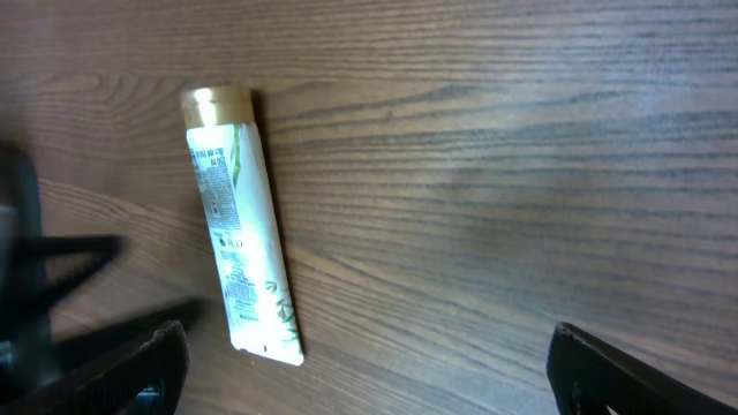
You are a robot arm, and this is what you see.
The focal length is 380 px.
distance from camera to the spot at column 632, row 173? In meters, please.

0.18 meters

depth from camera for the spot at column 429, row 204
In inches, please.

9 inches

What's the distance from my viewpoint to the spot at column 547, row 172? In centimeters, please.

20 centimeters

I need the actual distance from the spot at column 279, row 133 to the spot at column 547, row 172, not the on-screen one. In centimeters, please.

18 centimeters

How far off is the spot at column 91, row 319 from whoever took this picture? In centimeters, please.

46 centimeters

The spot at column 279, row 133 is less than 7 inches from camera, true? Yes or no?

No

